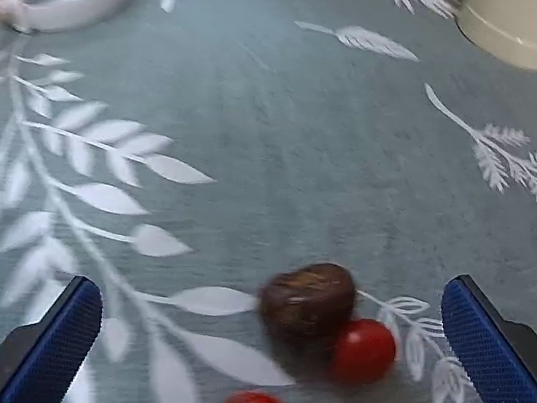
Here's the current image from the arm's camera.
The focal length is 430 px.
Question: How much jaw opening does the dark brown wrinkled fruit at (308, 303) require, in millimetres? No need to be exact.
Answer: About 40 mm

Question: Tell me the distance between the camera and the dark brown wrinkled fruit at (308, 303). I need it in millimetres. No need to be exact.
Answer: About 164 mm

